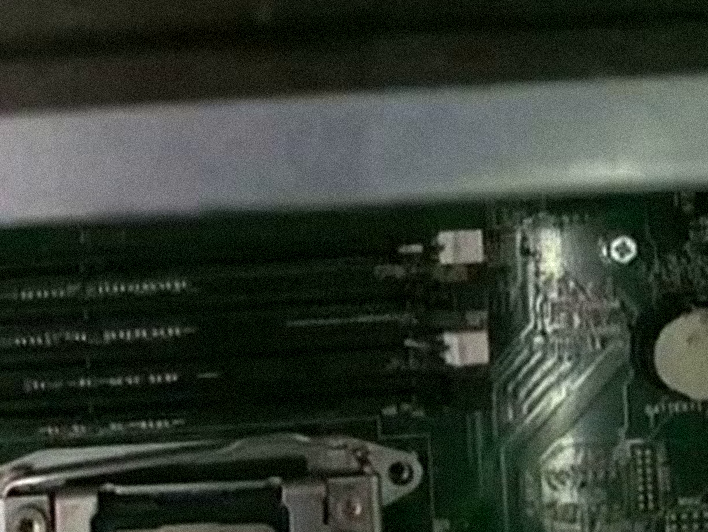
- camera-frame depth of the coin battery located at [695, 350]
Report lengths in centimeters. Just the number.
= 21.2
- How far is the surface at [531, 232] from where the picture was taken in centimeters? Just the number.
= 21.2
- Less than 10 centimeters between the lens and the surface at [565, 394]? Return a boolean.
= false
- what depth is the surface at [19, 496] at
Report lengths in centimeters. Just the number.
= 19.1
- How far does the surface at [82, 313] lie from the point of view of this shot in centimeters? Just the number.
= 19.6
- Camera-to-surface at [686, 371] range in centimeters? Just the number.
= 21.1
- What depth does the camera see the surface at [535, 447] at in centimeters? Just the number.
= 21.3
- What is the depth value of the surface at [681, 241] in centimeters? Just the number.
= 21.7
